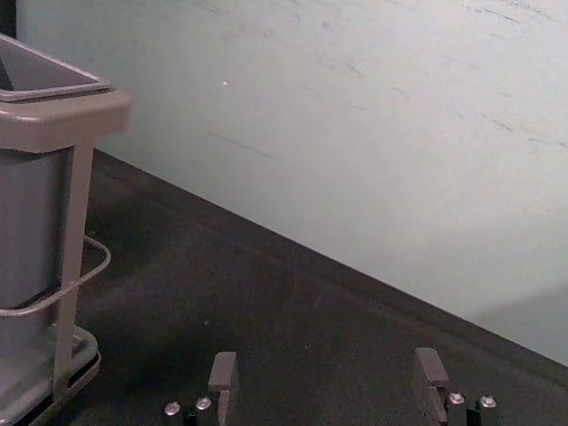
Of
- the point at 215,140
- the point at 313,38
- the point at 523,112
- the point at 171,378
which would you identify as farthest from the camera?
the point at 215,140

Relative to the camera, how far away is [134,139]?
81.4cm

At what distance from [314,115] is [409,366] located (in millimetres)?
446

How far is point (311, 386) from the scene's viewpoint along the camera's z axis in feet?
0.940

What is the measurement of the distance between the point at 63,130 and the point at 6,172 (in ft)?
0.087

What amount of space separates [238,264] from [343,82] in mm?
384

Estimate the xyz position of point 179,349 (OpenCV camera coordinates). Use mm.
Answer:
(-66, 86, 282)

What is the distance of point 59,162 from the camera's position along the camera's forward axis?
0.166 m

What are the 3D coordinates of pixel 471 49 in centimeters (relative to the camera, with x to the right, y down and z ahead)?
(25.1, -21.9, 57.4)

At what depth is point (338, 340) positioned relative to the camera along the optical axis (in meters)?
0.330

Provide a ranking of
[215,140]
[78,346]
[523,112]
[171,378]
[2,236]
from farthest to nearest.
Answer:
[215,140] → [523,112] → [171,378] → [78,346] → [2,236]

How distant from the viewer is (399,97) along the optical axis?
2.064 feet

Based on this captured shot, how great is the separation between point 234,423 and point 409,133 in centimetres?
50.5

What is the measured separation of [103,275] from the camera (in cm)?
31.8

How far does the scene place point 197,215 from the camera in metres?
0.424

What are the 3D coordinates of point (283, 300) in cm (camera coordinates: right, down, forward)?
(0.0, 6.9, 35.1)

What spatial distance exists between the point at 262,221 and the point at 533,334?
481 millimetres

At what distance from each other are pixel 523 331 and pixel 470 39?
45.9 cm

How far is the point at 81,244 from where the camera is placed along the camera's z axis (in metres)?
0.182

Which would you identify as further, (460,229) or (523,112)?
(460,229)

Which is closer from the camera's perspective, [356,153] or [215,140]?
[356,153]

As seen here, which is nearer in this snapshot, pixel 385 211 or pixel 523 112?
pixel 523 112

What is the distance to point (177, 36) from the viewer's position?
2.332 feet
